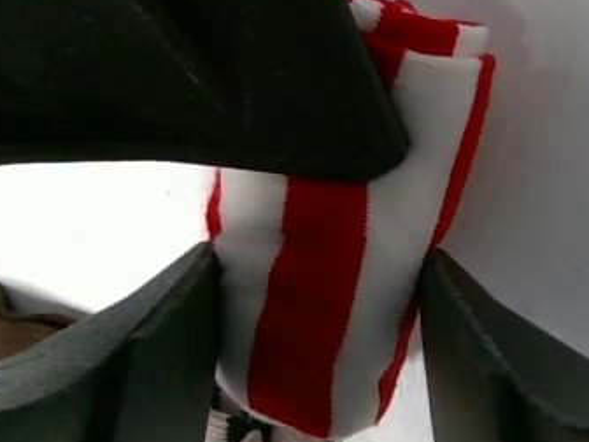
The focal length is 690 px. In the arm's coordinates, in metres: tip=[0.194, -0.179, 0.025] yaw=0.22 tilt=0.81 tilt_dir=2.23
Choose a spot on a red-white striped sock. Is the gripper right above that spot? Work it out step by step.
Red-white striped sock: pixel (318, 279)
Spot straight below the gripper: (322, 259)
Gap right in the picture ≈ 0.008 m
Gap up in the picture ≈ 0.001 m
Picture right, in the arm's axes = (cos(yaw), sin(yaw)) = (cos(0.22), sin(0.22)) = (0.976, 0.218)
Picture up, in the arm's axes = (-sin(yaw), cos(yaw)) = (-0.218, 0.976)
Move = gap right × picture right + gap up × picture up = 0.008 × (0.976, 0.218) + 0.001 × (-0.218, 0.976) = (0.008, 0.003) m
Goal = tip + move = (0.194, -0.179) + (0.008, 0.003) = (0.202, -0.176) m
Distance to move = √(0.008² + 0.003²) = 0.009 m
Lined up (within 0.02 m)? 0.009 < 0.02, so yes
